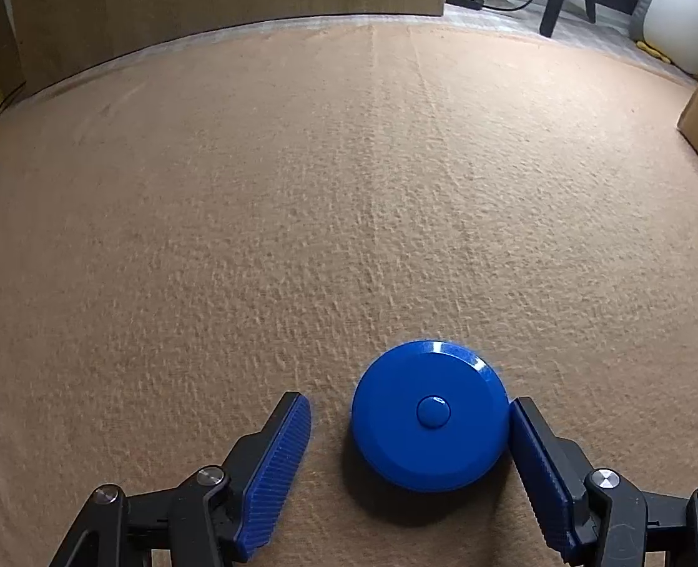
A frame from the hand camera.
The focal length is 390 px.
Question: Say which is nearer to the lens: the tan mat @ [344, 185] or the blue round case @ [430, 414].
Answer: The blue round case, by the look of it.

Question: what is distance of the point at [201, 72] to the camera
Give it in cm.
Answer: Roughly 26.9 cm from the viewpoint.

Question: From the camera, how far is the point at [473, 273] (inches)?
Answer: It's 5.9 in away.

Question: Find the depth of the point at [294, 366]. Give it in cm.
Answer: Around 13.4 cm.

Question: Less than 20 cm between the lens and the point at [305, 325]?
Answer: Yes

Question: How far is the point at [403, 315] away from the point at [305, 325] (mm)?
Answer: That's roughly 37 mm.

